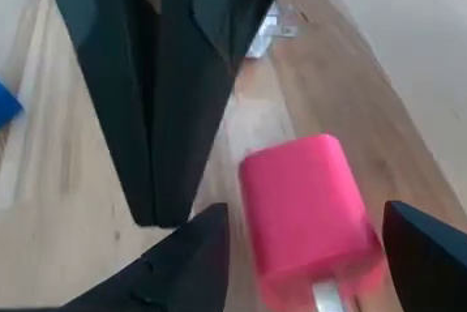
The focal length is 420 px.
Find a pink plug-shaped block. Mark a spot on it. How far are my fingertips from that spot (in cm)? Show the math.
Where the fingertips would meet: at (315, 216), depth ≈ 10.9 cm
Pink plug-shaped block: at (304, 217), depth ≈ 10.6 cm
Forward = object depth − fingertip depth = 10.6 − 10.9 = -0.3 cm
Right of the fingertips ≈ -0.3 cm
Down from the fingertips ≈ 0.0 cm
Total distance = √(forward² + right² + down²) = √((-0.3)² + (-0.3)² + 0.0²) = 0.4 cm
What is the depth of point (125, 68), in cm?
7.7
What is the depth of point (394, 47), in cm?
18.3
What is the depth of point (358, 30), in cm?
19.5
